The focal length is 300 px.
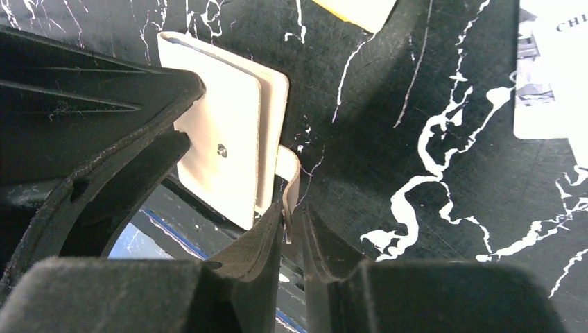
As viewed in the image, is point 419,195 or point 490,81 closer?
point 490,81

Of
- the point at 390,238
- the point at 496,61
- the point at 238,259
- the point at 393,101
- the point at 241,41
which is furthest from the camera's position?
the point at 390,238

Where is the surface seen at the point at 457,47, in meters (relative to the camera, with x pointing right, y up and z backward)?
(0.057, 0.043, -0.105)

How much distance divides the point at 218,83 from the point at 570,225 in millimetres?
164

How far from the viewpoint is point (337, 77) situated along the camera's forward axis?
0.13 meters

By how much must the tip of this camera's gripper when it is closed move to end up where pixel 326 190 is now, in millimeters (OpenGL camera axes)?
(20, 7, -25)

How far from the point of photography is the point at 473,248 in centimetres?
14.5

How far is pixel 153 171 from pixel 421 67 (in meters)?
0.15

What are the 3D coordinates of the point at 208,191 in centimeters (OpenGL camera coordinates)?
(-6.0, -1.5, -21.1)

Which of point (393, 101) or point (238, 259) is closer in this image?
point (238, 259)

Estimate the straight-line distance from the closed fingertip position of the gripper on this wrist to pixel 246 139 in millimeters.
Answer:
45

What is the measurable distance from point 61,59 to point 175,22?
0.206ft

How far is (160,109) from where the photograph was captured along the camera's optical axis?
13.4 centimetres

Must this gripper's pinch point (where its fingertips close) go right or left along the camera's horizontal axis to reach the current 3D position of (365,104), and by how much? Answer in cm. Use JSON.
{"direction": "right", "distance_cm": 3.3}

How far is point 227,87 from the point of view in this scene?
150 mm

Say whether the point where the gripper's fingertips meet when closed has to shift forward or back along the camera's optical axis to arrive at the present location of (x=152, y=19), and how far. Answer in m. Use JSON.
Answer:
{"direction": "forward", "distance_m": 0.022}

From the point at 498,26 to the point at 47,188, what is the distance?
15.5 centimetres

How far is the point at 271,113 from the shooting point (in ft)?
0.52

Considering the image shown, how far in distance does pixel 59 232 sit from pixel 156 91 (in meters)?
0.07

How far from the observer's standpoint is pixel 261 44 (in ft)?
0.47

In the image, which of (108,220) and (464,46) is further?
(108,220)

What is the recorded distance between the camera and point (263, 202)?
201 millimetres

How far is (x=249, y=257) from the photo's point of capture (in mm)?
79

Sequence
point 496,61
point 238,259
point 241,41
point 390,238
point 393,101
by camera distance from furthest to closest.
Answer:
point 390,238, point 241,41, point 393,101, point 496,61, point 238,259

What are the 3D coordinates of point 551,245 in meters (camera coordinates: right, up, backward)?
(0.108, -0.032, -0.125)

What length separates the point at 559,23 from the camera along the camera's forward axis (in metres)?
0.09

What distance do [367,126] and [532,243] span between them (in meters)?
0.09
